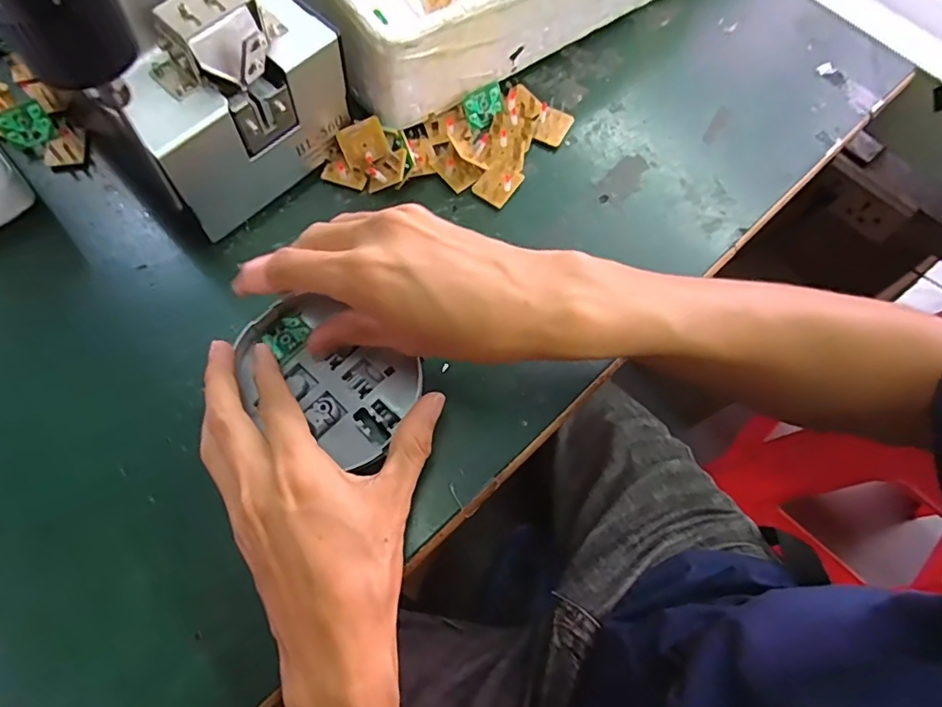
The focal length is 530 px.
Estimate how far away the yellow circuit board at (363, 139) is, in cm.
34.7
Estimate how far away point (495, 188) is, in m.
0.352
